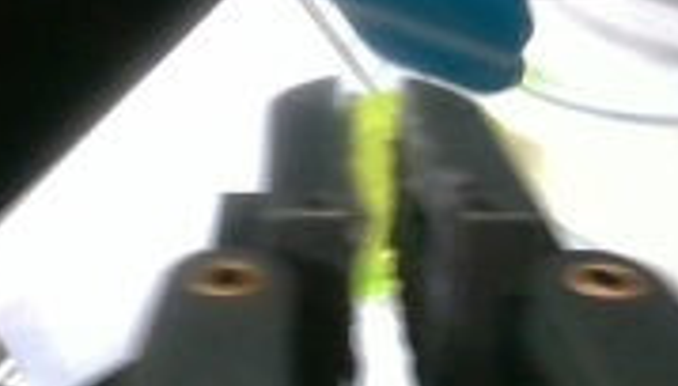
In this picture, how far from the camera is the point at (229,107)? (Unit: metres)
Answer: Approximately 0.538 m.
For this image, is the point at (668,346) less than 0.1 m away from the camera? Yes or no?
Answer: yes
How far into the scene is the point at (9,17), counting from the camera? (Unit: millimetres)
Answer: Depth: 1169 mm.
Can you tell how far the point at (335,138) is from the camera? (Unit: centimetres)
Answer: About 9.6 cm.
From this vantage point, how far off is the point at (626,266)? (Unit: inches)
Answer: Roughly 3.0 in from the viewpoint.
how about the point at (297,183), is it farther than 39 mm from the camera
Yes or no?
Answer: yes
